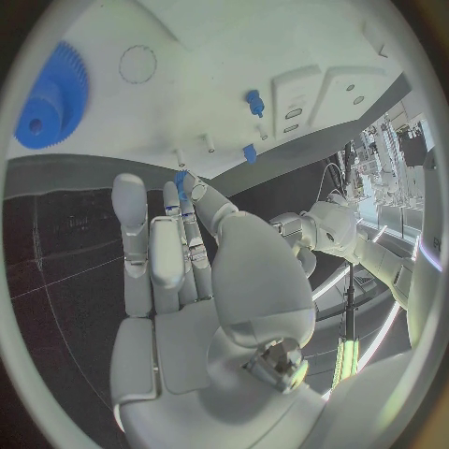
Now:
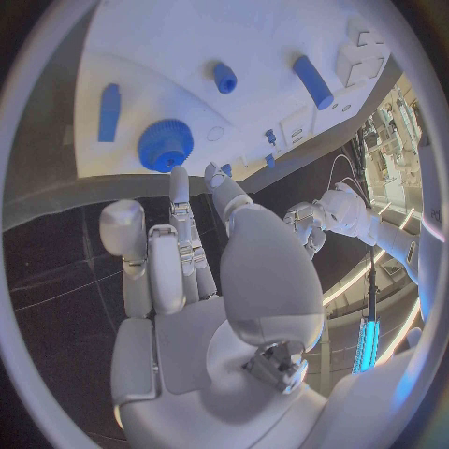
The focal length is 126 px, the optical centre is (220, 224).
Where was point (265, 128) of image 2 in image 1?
[246, 85]
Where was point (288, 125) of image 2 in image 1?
[285, 92]
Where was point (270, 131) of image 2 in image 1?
[255, 93]
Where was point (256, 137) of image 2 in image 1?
[230, 98]
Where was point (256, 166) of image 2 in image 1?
[230, 158]
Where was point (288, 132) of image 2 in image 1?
[283, 106]
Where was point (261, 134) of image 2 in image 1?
[239, 94]
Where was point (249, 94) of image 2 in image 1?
out of view
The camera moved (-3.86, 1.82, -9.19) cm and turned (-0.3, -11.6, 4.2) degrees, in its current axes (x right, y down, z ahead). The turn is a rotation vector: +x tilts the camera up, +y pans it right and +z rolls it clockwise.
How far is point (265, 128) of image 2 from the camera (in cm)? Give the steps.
Same point in image 1: (246, 85)
Lens distortion: too large to triangulate
Depth by eye ~ 16.8 cm
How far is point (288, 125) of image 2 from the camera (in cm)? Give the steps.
Same point in image 1: (285, 92)
Lens distortion: too large to triangulate
Depth by eye ~ 16.4 cm
